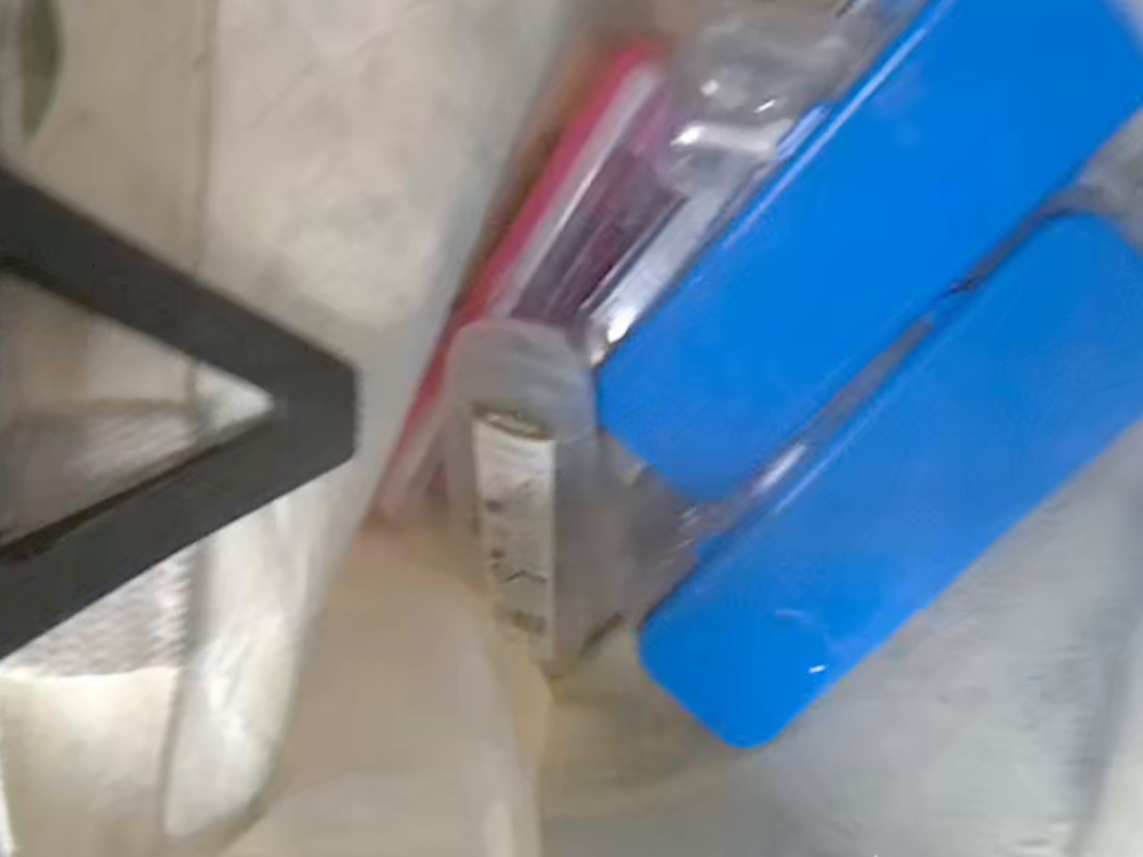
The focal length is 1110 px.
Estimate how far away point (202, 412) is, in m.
0.17
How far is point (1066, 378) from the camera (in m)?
0.27
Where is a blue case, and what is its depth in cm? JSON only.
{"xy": [1066, 346], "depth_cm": 27.1}
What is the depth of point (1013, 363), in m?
0.28
